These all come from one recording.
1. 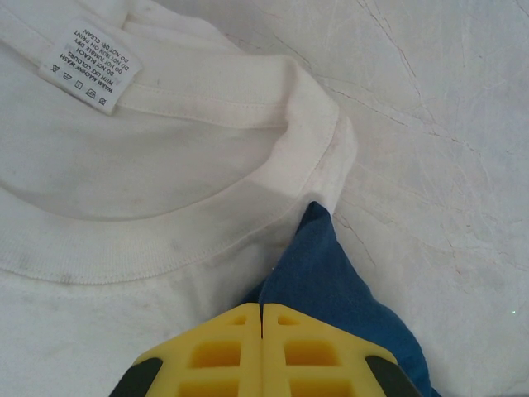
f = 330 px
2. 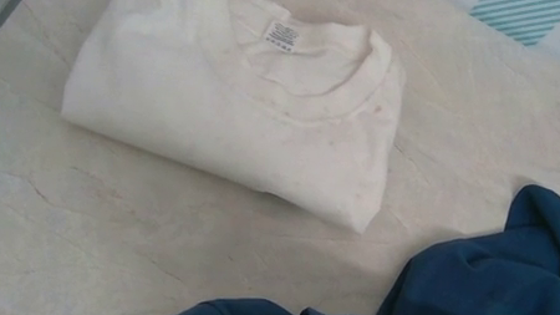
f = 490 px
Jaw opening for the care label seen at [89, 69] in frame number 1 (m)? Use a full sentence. The width across the care label seen at [89, 69] in frame number 1 works out to 0.028 m.
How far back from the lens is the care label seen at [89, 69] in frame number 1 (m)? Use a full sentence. Along the camera's viewing axis, the care label seen at [89, 69] in frame number 1 is 0.115 m out.
